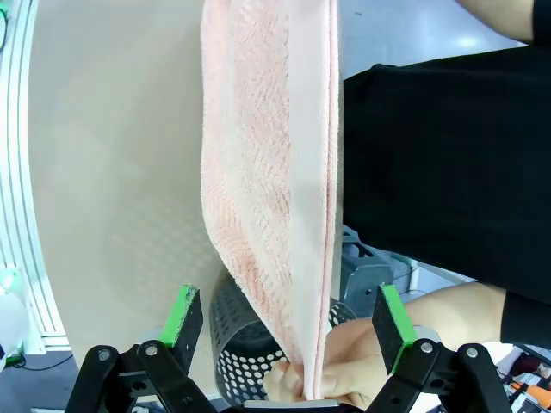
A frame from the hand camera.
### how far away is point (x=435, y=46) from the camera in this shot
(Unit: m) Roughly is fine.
1.72

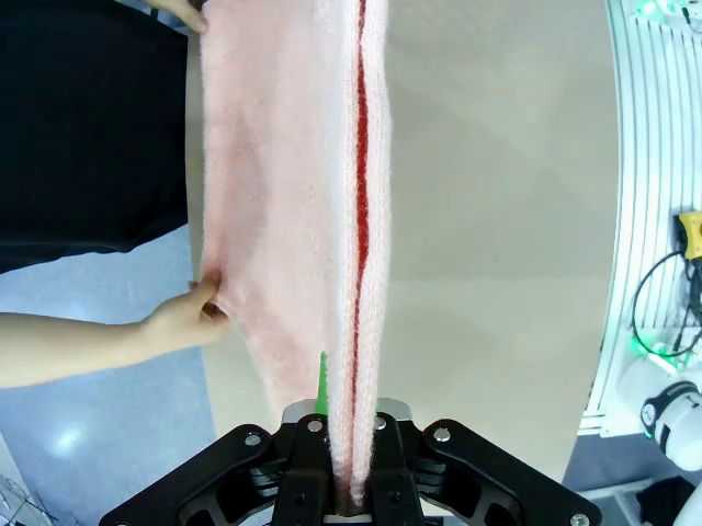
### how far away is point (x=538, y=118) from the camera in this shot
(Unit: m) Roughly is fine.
0.44

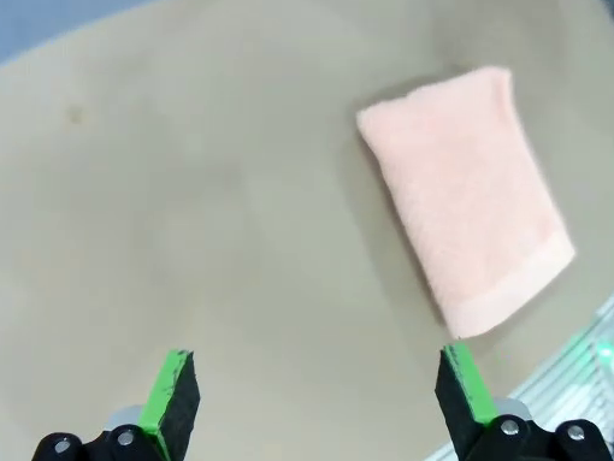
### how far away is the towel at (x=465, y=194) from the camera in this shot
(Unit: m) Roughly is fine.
0.42

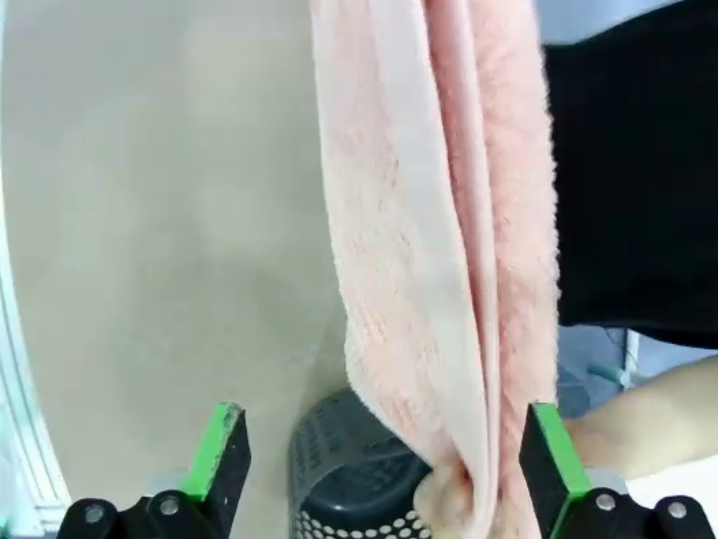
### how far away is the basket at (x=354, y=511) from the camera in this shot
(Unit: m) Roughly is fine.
0.61

